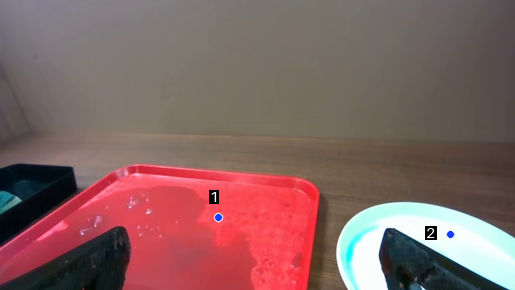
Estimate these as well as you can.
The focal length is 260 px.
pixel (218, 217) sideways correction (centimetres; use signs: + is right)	-5.6
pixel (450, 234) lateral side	right
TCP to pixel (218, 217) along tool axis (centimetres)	23.4
